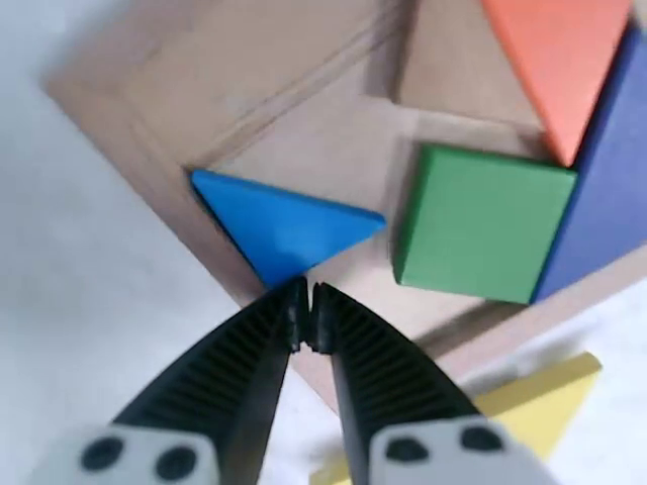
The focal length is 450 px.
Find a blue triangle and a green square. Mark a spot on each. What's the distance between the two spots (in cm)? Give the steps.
Blue triangle: at (278, 227), depth ~ 12.4 cm
Green square: at (480, 223), depth ~ 12.0 cm
Gap across the image ~ 5.4 cm
Depth gap = 12.4 - 12.0 = 0.4 cm
Total distance = sqrt(gap across the image**2 + depth gap**2) = sqrt(5.4**2 + 0.4**2) = 5.4 cm
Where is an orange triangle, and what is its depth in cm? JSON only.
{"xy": [561, 61], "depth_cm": 10.4}
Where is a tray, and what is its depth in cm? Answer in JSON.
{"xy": [153, 91], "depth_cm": 11.2}
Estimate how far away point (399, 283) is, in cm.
12.7
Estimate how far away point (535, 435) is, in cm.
14.5
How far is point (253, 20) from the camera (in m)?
0.106
